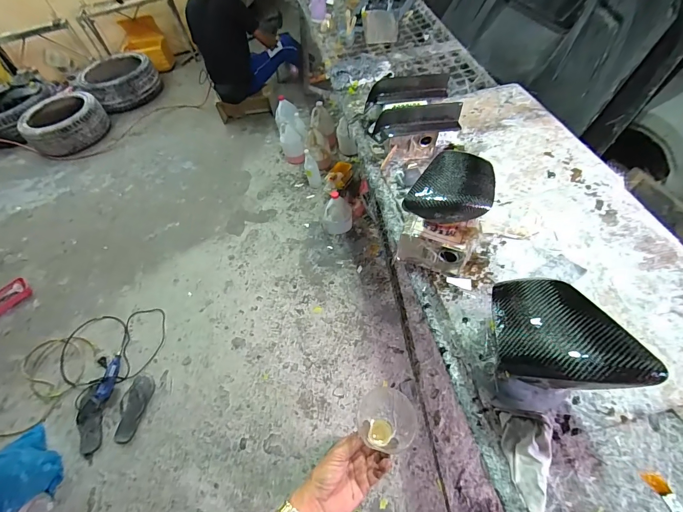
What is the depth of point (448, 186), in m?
0.716
